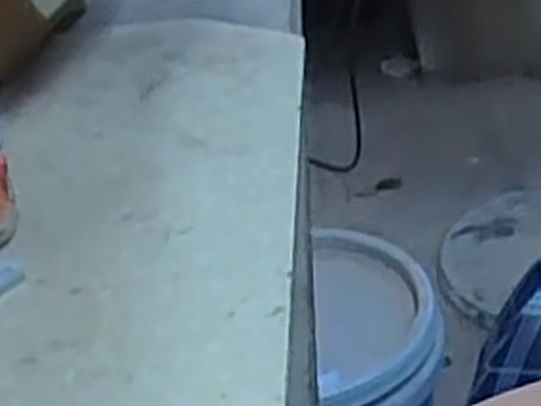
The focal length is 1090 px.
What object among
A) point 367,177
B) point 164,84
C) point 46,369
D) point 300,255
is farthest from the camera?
point 367,177

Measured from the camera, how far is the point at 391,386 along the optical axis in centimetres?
107.1

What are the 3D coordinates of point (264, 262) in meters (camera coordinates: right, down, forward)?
(-0.003, 0.037, 0.680)

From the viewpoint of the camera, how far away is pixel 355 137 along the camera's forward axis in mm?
2134

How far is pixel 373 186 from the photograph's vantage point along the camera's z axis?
2024 mm

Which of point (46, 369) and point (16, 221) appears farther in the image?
point (16, 221)

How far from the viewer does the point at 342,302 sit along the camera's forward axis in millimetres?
1128

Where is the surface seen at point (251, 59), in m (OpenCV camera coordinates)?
(-0.016, -0.121, 0.914)

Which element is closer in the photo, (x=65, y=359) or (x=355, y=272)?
(x=65, y=359)

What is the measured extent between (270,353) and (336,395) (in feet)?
1.52

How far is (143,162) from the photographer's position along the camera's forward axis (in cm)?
79.6

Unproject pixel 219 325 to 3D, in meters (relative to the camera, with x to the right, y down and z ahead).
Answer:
(-0.029, 0.071, 0.633)

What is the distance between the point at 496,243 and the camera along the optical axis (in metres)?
1.77

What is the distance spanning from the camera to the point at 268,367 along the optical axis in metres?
0.60

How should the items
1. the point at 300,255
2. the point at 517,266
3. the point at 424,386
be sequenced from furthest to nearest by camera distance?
the point at 517,266, the point at 424,386, the point at 300,255

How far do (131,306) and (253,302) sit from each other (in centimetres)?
7.6

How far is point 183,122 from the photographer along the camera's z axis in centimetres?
84.1

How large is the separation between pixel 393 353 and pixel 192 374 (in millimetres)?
512

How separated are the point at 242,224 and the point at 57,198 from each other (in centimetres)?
15.2

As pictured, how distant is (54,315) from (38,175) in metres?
0.17

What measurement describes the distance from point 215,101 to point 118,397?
33.4 cm

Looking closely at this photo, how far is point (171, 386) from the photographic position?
0.59 meters

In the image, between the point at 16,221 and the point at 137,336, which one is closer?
the point at 137,336
